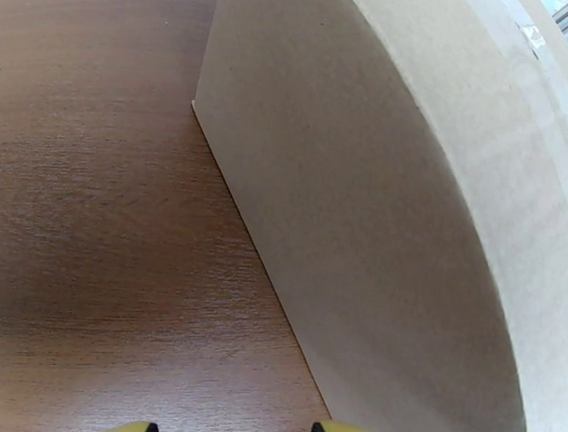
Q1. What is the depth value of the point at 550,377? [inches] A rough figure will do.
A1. That's 3 in.

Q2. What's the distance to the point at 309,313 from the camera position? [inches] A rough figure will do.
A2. Its depth is about 7 in.

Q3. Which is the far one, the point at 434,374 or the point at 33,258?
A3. the point at 33,258

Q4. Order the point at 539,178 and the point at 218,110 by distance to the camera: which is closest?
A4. The point at 539,178 is nearer.

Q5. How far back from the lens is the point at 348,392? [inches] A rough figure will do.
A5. 7 in or so.

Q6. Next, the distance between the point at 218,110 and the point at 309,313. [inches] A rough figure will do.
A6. Roughly 4 in.

